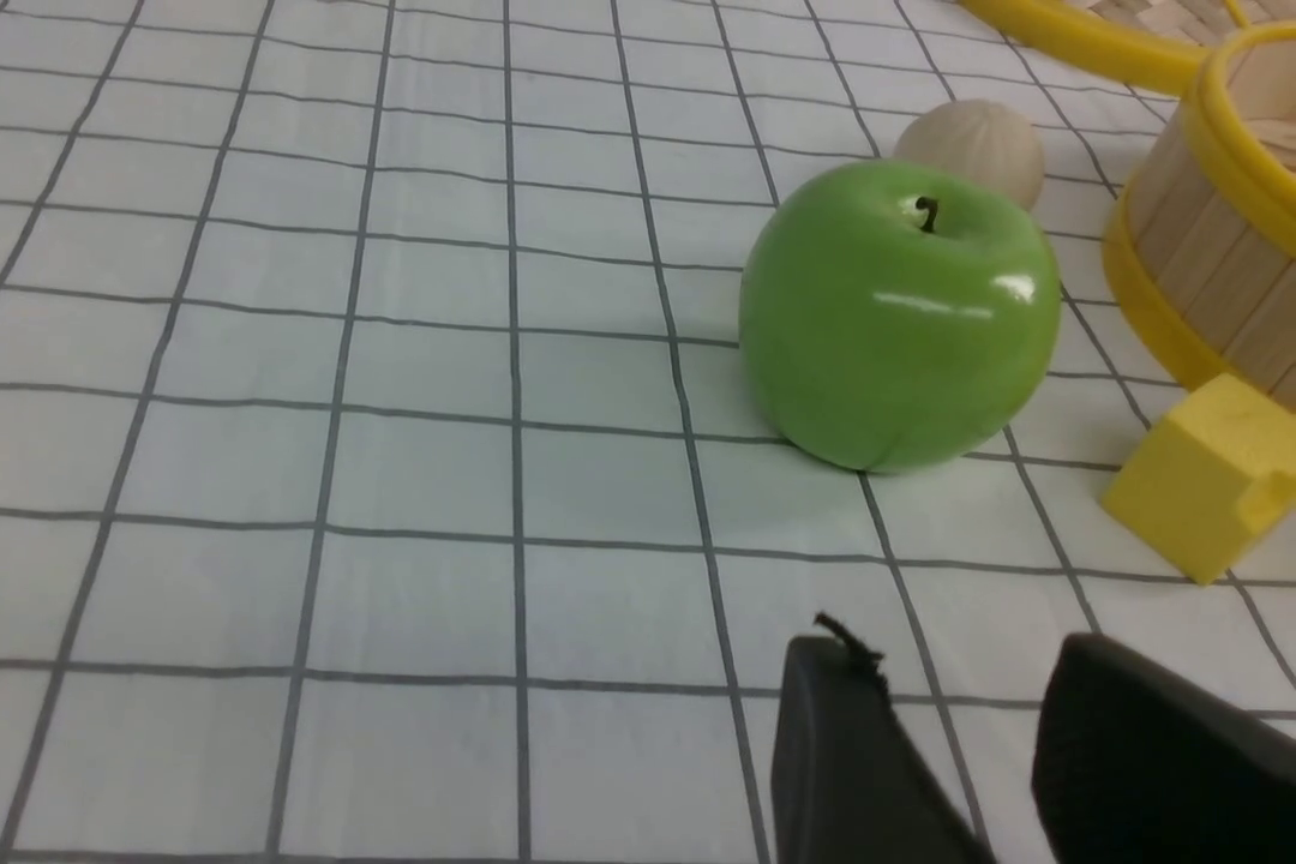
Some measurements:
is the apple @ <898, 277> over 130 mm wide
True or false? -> False.
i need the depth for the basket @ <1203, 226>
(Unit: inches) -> The camera is 13.2 in from the basket @ <1203, 226>.
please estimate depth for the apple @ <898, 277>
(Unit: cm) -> Somewhere near 25.2 cm.
